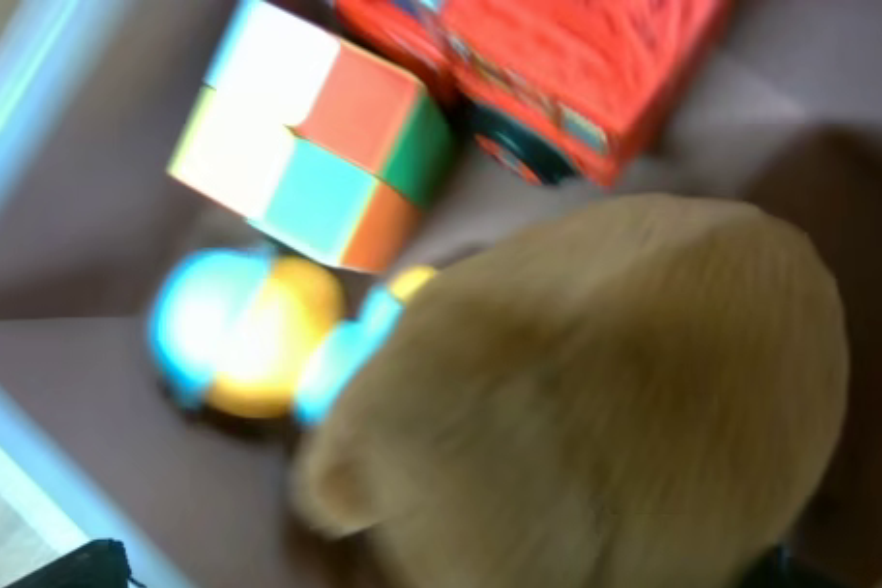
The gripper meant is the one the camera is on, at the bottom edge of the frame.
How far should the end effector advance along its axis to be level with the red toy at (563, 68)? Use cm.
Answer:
6.8 centimeters forward.
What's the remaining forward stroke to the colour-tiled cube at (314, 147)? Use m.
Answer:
About 0.091 meters, forward only.
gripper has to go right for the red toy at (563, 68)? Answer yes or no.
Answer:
Yes.
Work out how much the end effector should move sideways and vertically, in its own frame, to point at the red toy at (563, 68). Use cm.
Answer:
Shift 2.7 centimeters to the right and 6.8 centimeters up.
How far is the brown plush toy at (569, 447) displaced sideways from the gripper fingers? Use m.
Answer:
Maybe 0.020 meters to the right.
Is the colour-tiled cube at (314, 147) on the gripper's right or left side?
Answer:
Left, as far as I can tell.
